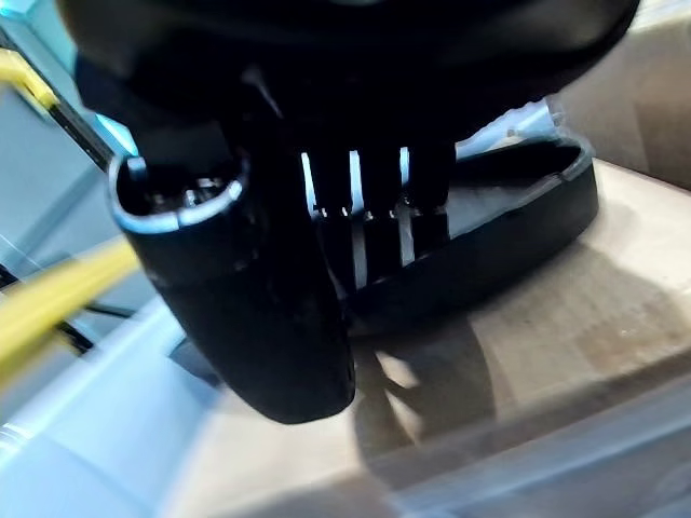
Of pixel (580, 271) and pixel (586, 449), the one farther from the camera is pixel (580, 271).
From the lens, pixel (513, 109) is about 6.3 centimetres away.
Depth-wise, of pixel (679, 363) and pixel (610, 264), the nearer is pixel (679, 363).
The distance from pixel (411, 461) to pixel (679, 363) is 7.2 centimetres.
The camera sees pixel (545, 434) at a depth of 8.8 centimetres.
